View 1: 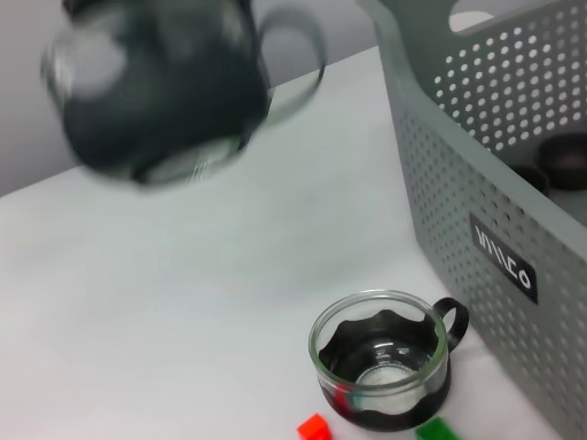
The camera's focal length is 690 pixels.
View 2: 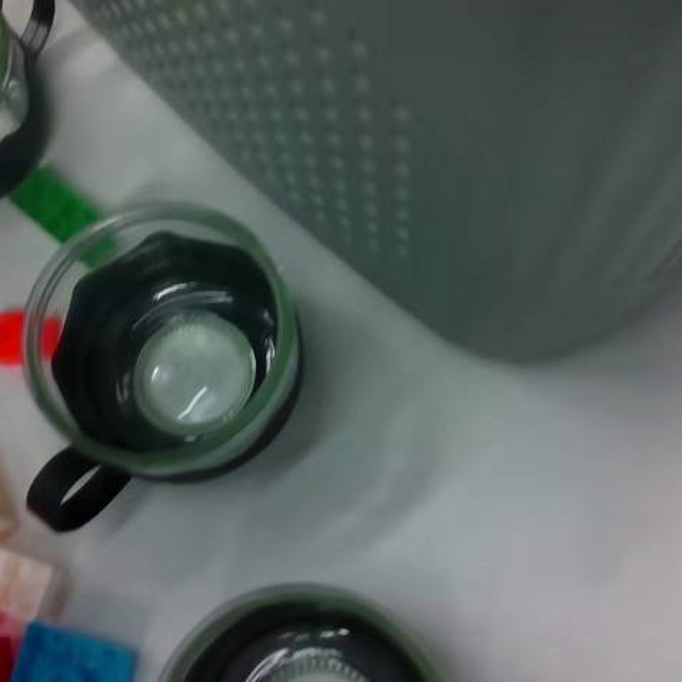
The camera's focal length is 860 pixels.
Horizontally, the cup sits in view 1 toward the right.
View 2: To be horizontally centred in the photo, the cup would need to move right.
